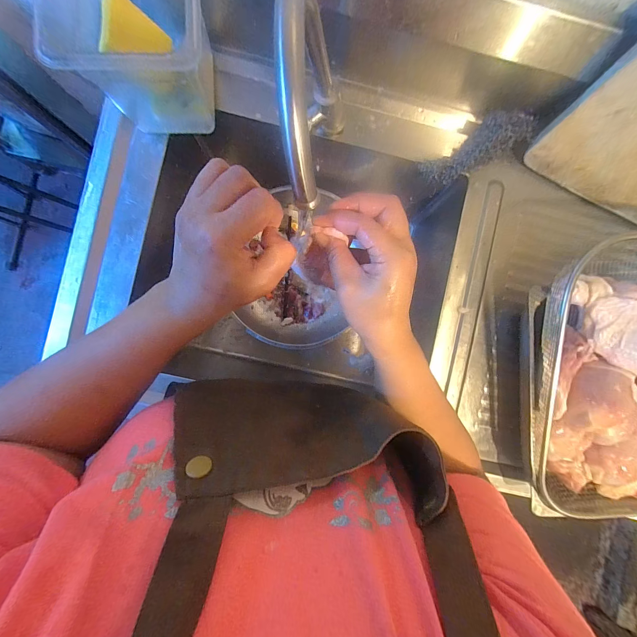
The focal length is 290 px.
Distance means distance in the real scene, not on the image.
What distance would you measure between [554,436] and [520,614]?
32.2cm

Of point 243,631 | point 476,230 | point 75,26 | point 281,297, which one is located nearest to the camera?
point 243,631

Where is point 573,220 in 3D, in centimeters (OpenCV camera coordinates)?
(41.4, -16.0, 46.4)

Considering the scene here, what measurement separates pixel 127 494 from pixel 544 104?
2.148ft

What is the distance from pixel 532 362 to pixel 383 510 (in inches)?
12.76

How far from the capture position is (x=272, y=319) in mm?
619

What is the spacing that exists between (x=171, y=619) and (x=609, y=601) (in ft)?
6.911

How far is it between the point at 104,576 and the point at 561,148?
0.628 metres

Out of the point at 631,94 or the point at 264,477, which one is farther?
the point at 631,94

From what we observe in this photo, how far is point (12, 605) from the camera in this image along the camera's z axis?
0.111 metres

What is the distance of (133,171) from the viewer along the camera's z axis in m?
0.423

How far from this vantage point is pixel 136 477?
0.177 m

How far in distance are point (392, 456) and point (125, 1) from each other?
0.582 m

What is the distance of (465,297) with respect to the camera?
45.0 centimetres

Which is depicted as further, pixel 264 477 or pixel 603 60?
pixel 603 60

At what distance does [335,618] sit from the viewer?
0.144m

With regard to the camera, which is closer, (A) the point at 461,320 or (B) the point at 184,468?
(B) the point at 184,468

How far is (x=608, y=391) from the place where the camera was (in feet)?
1.162

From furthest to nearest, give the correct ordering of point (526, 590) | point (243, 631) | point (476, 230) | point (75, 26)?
point (476, 230) → point (75, 26) → point (526, 590) → point (243, 631)

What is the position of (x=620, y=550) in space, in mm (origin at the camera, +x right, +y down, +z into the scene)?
(1366, 1050, 1292)

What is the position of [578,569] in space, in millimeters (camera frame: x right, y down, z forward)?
(1219, 1176, 1340)

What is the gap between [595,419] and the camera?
35.3cm

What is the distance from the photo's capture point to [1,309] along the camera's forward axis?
1298mm
